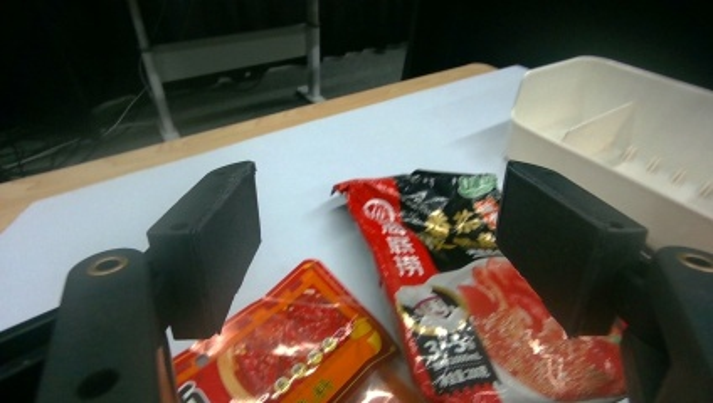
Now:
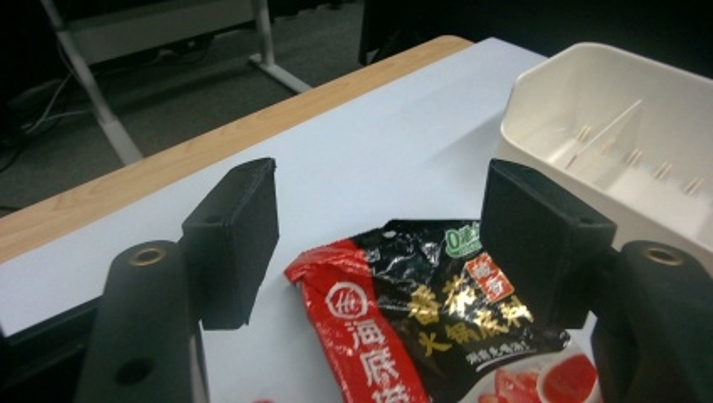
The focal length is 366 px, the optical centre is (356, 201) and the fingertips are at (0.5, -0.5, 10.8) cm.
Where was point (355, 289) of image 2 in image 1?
[386, 206]
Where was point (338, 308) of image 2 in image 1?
[372, 214]
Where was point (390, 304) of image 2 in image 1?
[412, 218]
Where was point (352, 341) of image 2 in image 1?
[381, 229]
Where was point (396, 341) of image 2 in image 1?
[414, 237]
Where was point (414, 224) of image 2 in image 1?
[435, 173]
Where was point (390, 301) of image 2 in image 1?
[412, 218]
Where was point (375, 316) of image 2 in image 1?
[400, 224]
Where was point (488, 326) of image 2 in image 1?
[487, 242]
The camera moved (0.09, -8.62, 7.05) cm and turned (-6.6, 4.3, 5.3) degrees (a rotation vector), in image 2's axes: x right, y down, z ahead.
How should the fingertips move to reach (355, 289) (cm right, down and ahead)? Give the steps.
Match in image 1: (386, 206)
Lens distortion: small
Without the rotation = (386, 206) rotated by (6.6, -4.3, -5.3) degrees = (357, 162)
Shift in y = 162 - 289 = -127 px
Pixels from centre = 162 - 201 = -39 px
Depth = (focal length * move down - pixels from centre * move ahead) / shift = (366 * (-8.62) - (-39) * 7.05) / (-127) = (-3154.92 - (-274.95)) / (-127) = -2879.97 / (-127) = 22.7 cm
Right of the camera = (x - centre x) * depth / focal length = (355 - 356) * 22.7 / 366 = -0.1 cm
Down from the camera = (y - centre y) * depth / focal length = (289 - 201) * 22.7 / 366 = 5.5 cm
Offset = (right, down, depth) - fingertips = (-0.1, 5.5, 22.7) - (0.5, -0.5, 10.8) = (-0.6, 6.0, 11.9) cm
Between the fingers? no
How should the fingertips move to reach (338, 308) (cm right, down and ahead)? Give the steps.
Match in image 1: (372, 214)
Lens distortion: small
Without the rotation = (372, 214) rotated by (6.6, -4.3, -5.3) degrees = (344, 172)
Shift in y = 172 - 308 = -136 px
Pixels from centre = 172 - 201 = -29 px
Depth = (focal length * move down - pixels from centre * move ahead) / shift = (366 * (-8.62) - (-29) * 7.05) / (-136) = (-3154.92 - (-204.45)) / (-136) = -2950.47 / (-136) = 21.7 cm
Right of the camera = (x - centre x) * depth / focal length = (338 - 356) * 21.7 / 366 = -1.1 cm
Down from the camera = (y - centre y) * depth / focal length = (308 - 201) * 21.7 / 366 = 6.3 cm
Offset = (right, down, depth) - fingertips = (-1.1, 6.3, 21.7) - (0.5, -0.5, 10.8) = (-1.6, 6.8, 10.9) cm
Between the fingers? no
